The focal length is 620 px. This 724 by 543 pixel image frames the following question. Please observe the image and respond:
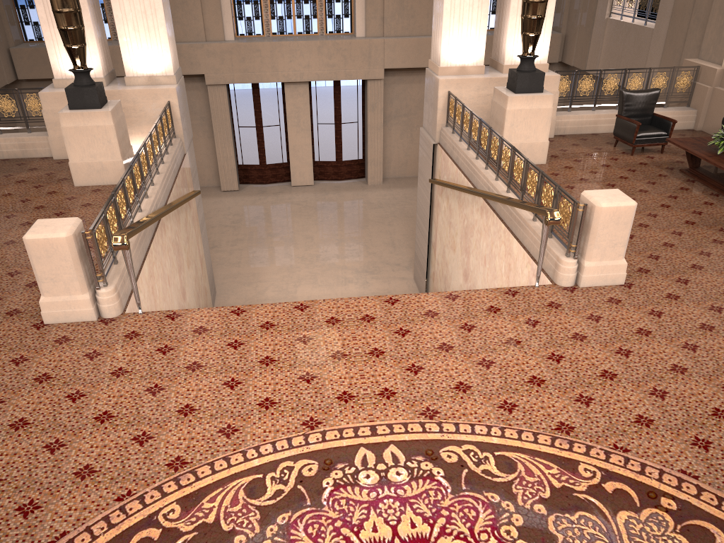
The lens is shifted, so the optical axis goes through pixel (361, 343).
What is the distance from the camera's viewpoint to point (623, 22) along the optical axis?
1345cm

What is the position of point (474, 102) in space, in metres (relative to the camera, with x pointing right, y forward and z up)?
(1.77, 9.80, 3.78)

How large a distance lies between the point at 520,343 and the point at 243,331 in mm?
2313

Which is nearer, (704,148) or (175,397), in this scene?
(175,397)

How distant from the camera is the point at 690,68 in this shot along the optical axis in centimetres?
1068

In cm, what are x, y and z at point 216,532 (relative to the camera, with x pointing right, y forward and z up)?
(-82, 352, -107)

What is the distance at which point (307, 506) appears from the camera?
3.68m

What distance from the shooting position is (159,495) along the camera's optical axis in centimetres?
376

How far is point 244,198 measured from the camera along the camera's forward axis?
54.1ft

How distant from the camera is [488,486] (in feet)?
12.5

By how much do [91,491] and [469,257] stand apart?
6199mm

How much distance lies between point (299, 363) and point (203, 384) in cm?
75

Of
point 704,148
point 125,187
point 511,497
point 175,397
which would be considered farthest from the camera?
point 704,148

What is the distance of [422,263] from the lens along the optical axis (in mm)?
11555

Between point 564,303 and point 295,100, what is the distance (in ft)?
40.6

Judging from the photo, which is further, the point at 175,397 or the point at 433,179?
the point at 433,179

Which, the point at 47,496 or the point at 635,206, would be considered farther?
the point at 635,206

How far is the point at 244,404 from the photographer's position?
14.7 ft

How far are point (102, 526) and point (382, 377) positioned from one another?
2162 millimetres

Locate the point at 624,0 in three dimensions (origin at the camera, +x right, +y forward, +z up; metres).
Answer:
(5.66, 13.43, 7.39)

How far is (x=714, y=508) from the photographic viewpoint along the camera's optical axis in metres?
3.64

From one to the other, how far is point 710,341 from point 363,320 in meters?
2.87

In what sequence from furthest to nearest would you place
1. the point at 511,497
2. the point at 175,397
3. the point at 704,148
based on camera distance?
the point at 704,148 > the point at 175,397 > the point at 511,497
